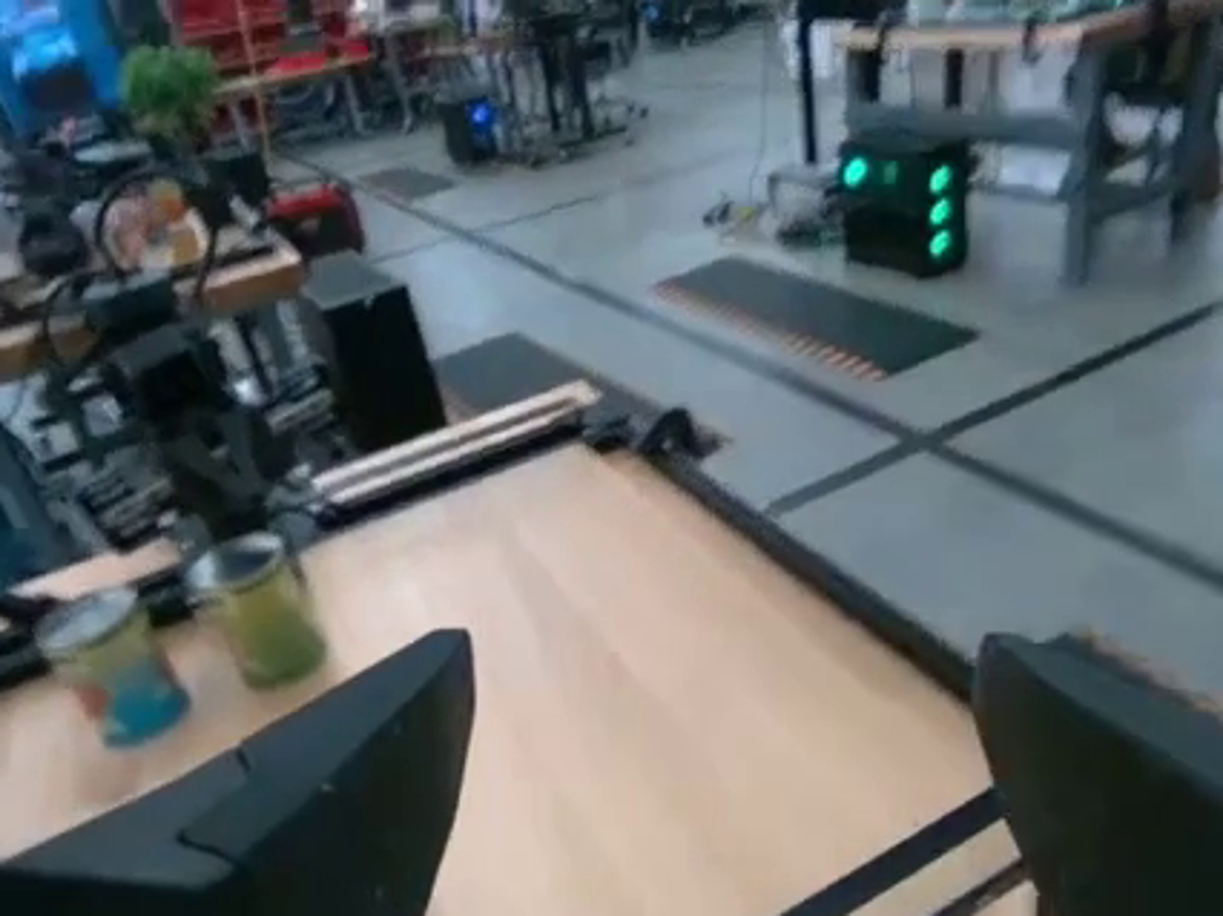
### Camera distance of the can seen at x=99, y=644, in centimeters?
63.3 cm, roughly.

